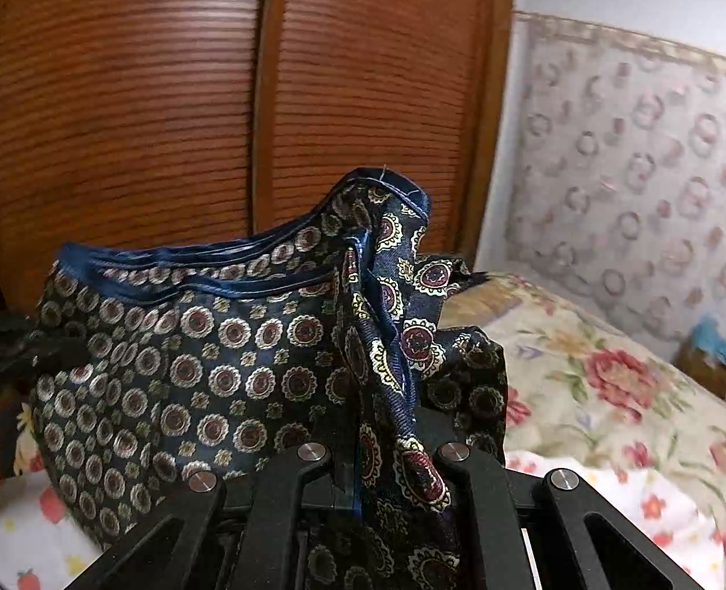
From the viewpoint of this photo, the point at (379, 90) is 35.5 inches away.
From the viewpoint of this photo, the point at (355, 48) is 30.8 inches away.
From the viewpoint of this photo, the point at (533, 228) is 70.7 inches away.
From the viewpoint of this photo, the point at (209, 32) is 23.1 inches away.
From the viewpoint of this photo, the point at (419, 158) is 44.7 inches away.
